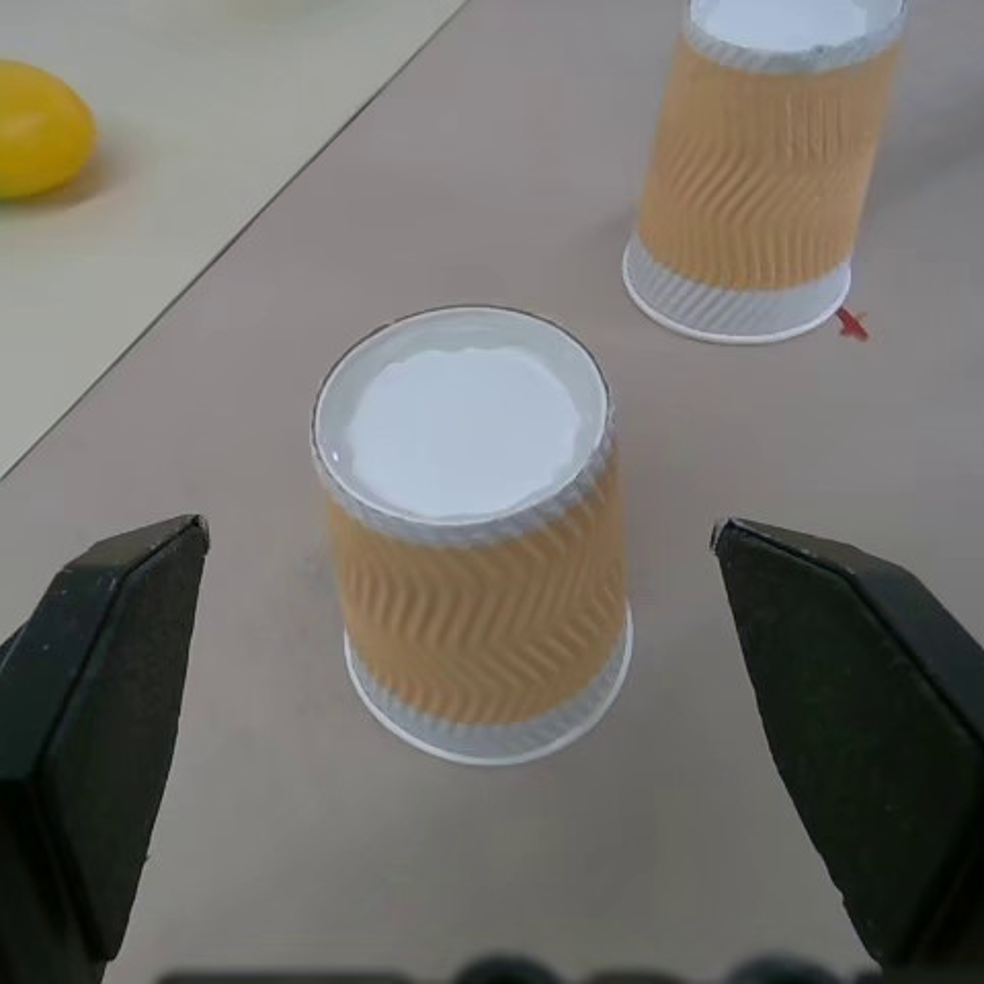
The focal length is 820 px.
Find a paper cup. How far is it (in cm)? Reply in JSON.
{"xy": [466, 460], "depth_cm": 14.4}
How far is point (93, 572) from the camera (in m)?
0.08
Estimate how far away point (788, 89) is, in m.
0.20
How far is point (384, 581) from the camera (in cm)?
15.4
